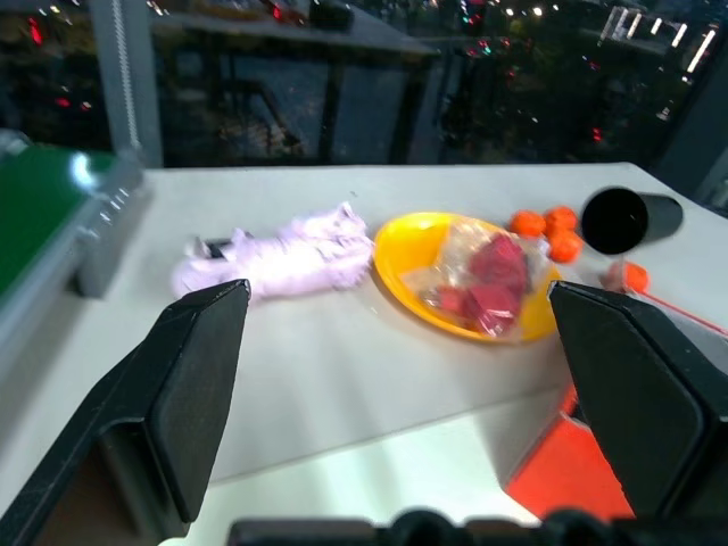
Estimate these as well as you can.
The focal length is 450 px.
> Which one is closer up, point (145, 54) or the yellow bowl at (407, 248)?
yellow bowl at (407, 248)
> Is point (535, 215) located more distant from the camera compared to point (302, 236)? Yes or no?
yes
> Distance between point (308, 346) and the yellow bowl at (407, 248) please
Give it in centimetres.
16.5
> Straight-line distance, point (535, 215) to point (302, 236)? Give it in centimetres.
30.7
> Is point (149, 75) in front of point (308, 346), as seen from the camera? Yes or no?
no
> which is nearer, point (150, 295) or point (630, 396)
point (630, 396)
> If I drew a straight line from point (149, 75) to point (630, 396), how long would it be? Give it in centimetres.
70.4
